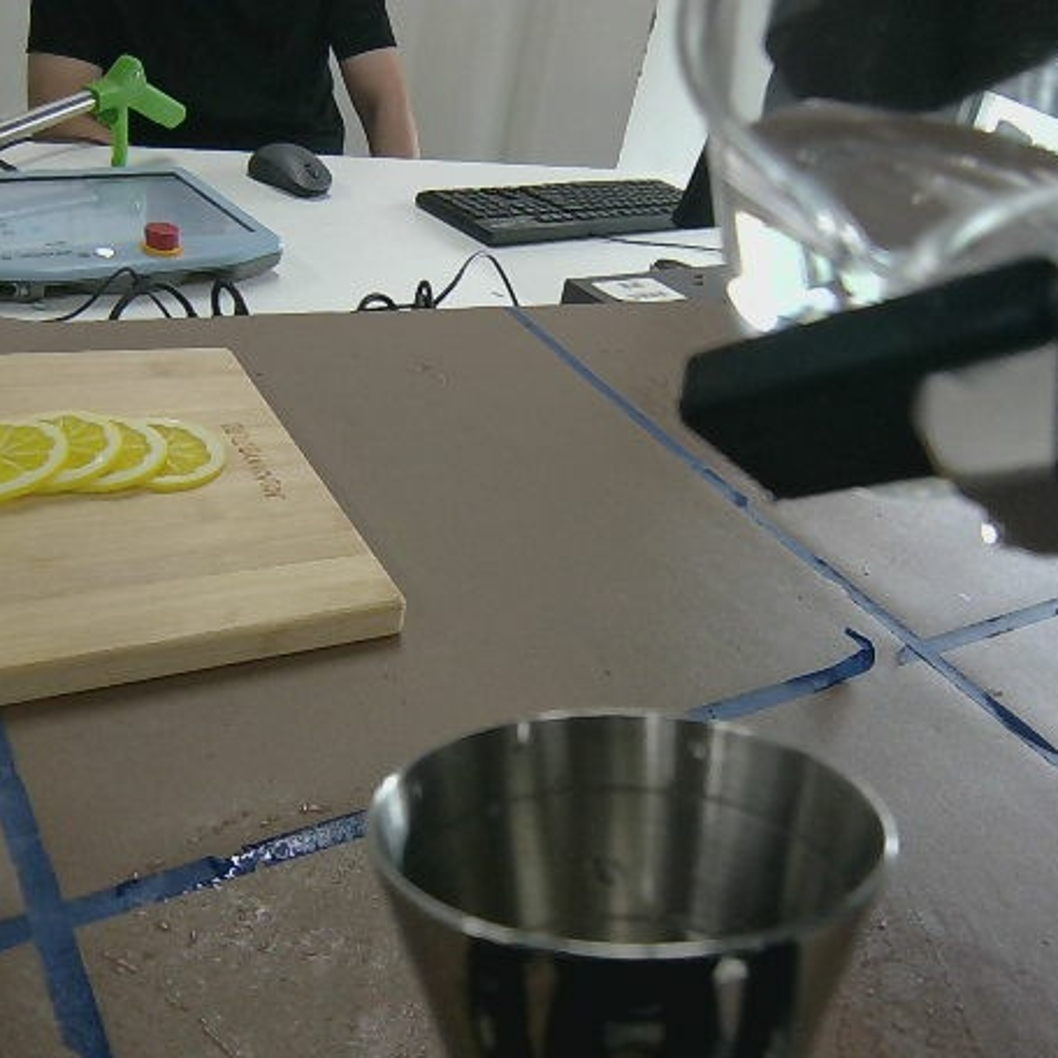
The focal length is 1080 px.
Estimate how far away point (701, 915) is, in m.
0.14
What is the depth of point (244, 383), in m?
0.56
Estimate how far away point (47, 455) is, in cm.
45.2
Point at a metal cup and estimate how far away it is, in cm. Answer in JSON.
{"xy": [634, 892], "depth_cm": 13.8}
